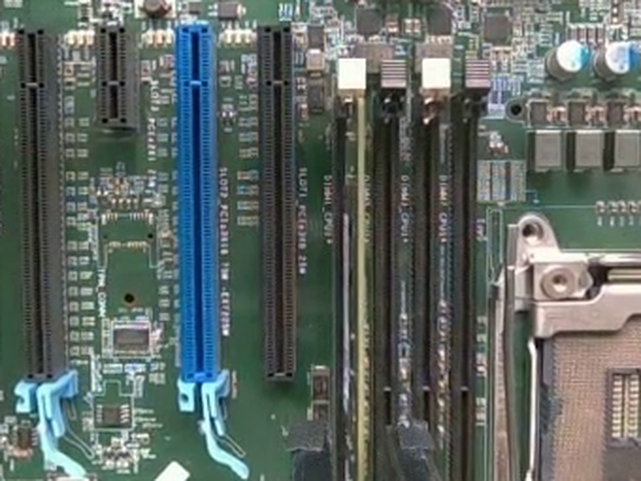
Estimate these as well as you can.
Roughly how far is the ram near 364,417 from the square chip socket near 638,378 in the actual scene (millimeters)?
75 mm
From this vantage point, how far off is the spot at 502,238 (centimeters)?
20.0 cm
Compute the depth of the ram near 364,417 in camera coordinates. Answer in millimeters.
200 mm
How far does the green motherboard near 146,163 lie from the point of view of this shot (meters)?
0.196 m
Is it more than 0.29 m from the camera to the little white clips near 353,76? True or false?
false
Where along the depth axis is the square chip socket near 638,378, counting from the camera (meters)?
0.203 m
